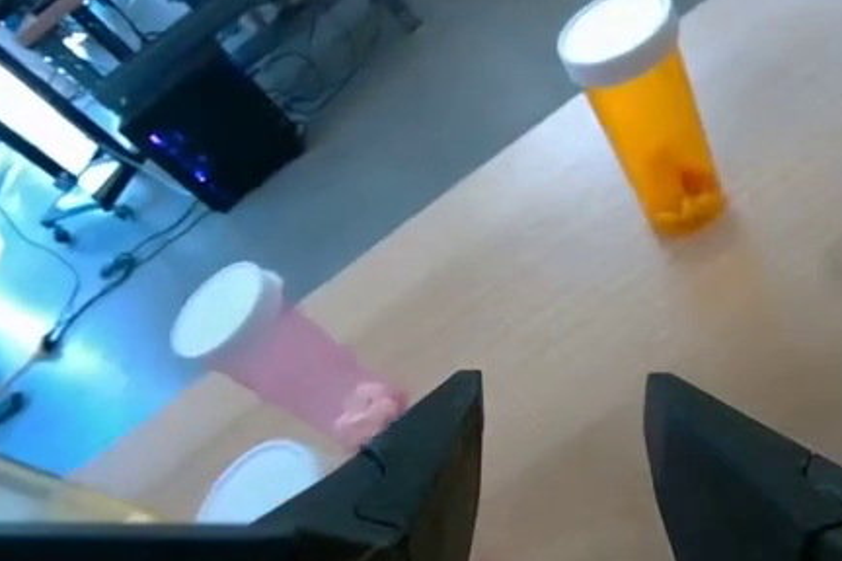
[request] Scanning the photo from left to right, which object comes up first: the orange bottle at (648, 106) or the pink bottle at (283, 349)?
[reply] The pink bottle
[request] In a horizontally flipped copy of this photo, which side would the pink bottle at (283, 349) be on compared with the orange bottle at (648, 106), right or left?
[reply] Right
[request] Which of the orange bottle at (648, 106) or the pink bottle at (283, 349) survives longer if the picture is cropped downward from its top?
[reply] The pink bottle
